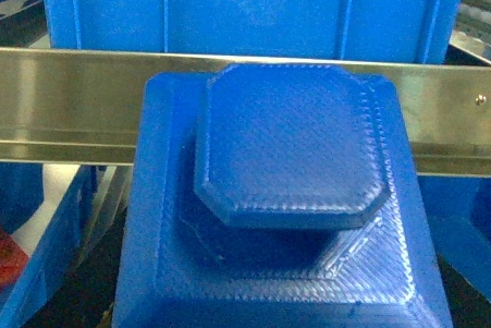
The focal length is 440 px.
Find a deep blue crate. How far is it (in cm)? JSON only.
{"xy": [208, 286], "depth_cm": 5.8}
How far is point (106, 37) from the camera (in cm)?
33.1
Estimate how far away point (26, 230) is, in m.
0.95
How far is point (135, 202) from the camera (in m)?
0.06
